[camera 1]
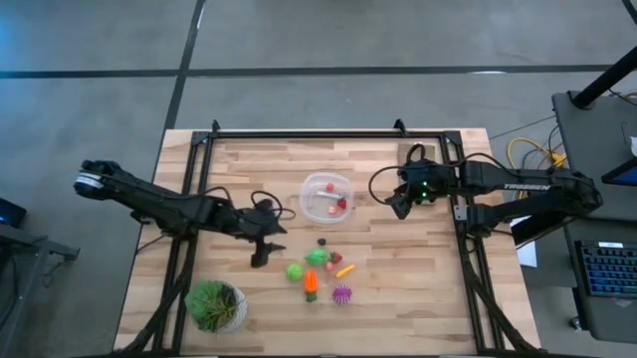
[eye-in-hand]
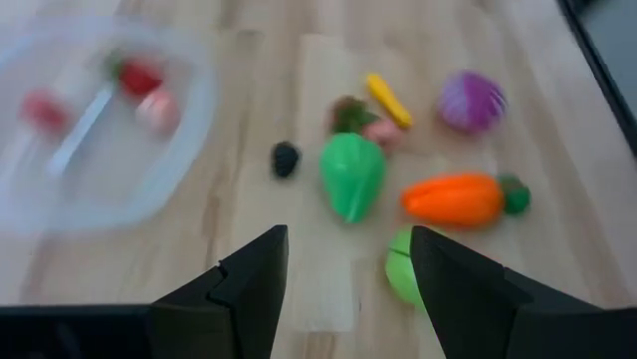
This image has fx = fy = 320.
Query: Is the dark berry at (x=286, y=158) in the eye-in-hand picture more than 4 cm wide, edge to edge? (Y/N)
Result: N.
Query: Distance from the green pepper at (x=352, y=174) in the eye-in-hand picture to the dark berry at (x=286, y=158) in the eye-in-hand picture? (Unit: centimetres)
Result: 6 cm.
